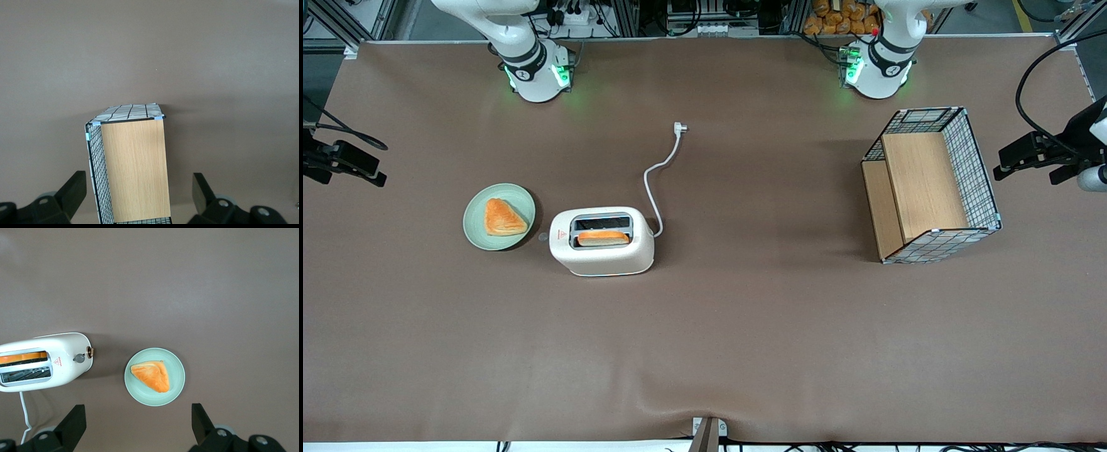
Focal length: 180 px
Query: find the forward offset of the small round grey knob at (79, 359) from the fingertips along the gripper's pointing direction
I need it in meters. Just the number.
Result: 0.304
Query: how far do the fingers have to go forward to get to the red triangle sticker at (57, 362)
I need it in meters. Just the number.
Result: 0.289
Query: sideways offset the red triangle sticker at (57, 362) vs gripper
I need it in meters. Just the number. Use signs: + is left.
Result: +0.228
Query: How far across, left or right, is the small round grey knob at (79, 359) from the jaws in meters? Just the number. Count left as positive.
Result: +0.175
